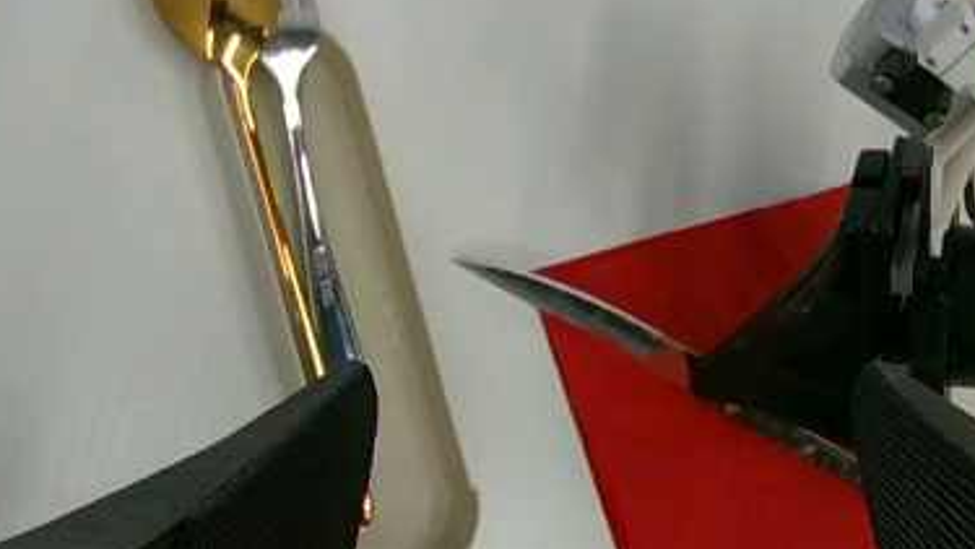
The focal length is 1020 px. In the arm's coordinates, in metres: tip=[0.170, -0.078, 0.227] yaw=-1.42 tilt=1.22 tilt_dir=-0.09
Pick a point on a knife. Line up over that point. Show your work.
Knife: pixel (536, 290)
Going straight down, the gripper lands at: (239, 482)
Error right in the picture: about 0.103 m
Error up in the picture: about 0.077 m
Picture right, in the arm's axes = (cos(yaw), sin(yaw)) = (cos(-1.42), sin(-1.42)) = (0.150, -0.989)
Picture up, in the arm's axes = (-sin(yaw), cos(yaw)) = (0.989, 0.150)
Move = error right * picture right + error up * picture up = 0.103 * (0.150, -0.989) + 0.077 * (0.989, 0.150) = (0.092, -0.090) m
Target = tip + move = (0.170, -0.078) + (0.092, -0.090) = (0.262, -0.168) m
Length of the move = sqrt(0.092^2 + (-0.090)^2) = 0.129 m
Lined up to begin with (within 0.02 m)? 0.129 >= 0.02, so no
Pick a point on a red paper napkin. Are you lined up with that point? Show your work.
Red paper napkin: pixel (744, 545)
Going straight down, the gripper lands at: (239, 482)
Error right in the picture: about 0.206 m
Error up in the picture: about -0.017 m
Picture right, in the arm's axes = (cos(yaw), sin(yaw)) = (cos(-1.42), sin(-1.42)) = (0.150, -0.989)
Picture up, in the arm's axes = (-sin(yaw), cos(yaw)) = (0.989, 0.150)
Move = error right * picture right + error up * picture up = 0.206 * (0.150, -0.989) + (-0.017) * (0.989, 0.150) = (0.014, -0.206) m
Target = tip + move = (0.170, -0.078) + (0.014, -0.206) = (0.184, -0.284) m
Length of the move = sqrt(0.014^2 + (-0.206)^2) = 0.206 m
Lined up (within 0.02 m)? 0.206 >= 0.02, so no
